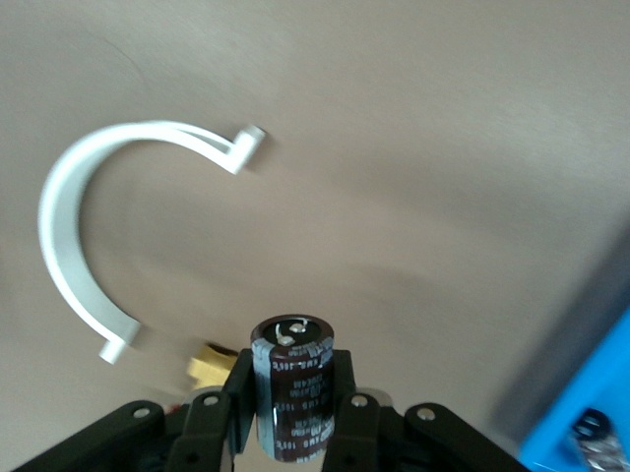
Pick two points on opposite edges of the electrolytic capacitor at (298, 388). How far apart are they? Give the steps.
Actual size ≈ 2.6 cm
Edges: (256, 389), (332, 388)
Size in pixels = √((332 − 256)² + (389 − 388)²) = 76 px
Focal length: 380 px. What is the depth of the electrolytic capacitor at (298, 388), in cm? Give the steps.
Distance = focal length × actual size ÷ size in pixels = 380 × 2.6 ÷ 76 = 13.0 cm
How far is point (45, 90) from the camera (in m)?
0.239
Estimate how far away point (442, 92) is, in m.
0.225
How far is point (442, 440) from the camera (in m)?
0.098
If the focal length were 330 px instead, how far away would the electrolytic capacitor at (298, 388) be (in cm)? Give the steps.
Distance = focal length × actual size ÷ size in pixels = 330 × 2.6 ÷ 76 = 11.3 cm
